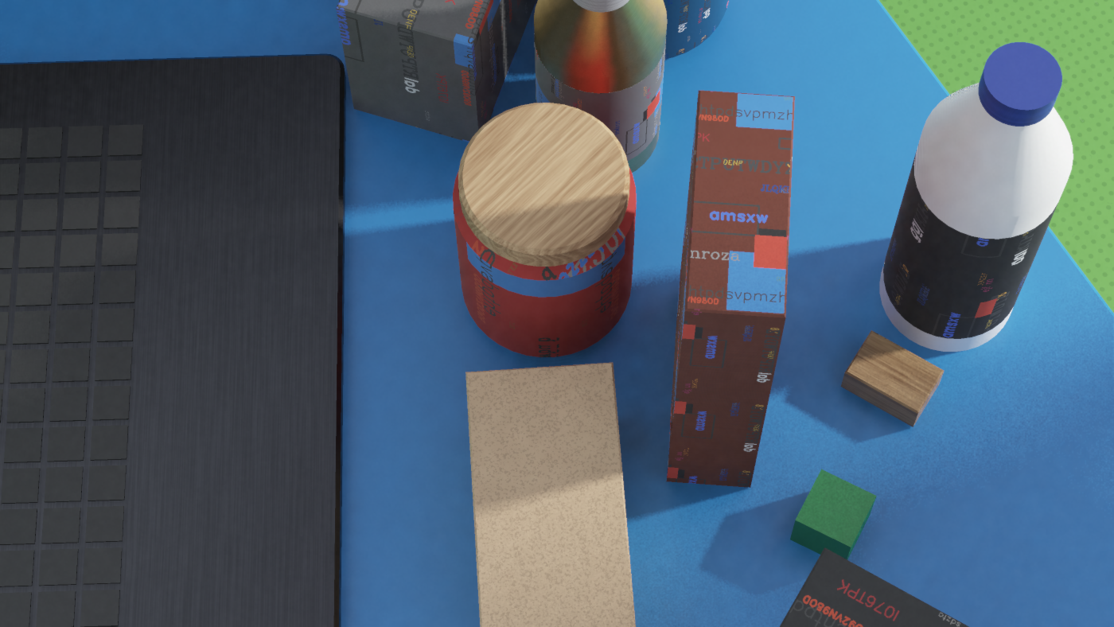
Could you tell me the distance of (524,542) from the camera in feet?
3.085

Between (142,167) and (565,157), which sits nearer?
(565,157)

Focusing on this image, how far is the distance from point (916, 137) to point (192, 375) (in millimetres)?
358

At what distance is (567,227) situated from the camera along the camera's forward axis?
948 millimetres

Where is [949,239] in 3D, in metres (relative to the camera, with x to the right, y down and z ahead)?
(0.162, -0.030, 0.946)

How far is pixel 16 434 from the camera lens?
1.015 m

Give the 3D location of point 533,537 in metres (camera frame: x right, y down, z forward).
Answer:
(-0.010, 0.092, 0.941)

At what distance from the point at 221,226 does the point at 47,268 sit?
82mm

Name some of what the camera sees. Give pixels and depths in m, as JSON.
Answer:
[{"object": "bottle", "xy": [978, 203], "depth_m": 0.915}]

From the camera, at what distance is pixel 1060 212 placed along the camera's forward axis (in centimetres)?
199.6

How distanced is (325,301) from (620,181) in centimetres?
16.4

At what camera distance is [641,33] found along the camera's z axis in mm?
985

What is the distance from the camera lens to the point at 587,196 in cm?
95.4

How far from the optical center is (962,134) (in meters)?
0.904

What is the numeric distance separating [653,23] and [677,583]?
244 mm

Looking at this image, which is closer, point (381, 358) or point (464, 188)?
point (464, 188)

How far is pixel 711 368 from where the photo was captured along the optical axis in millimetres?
895
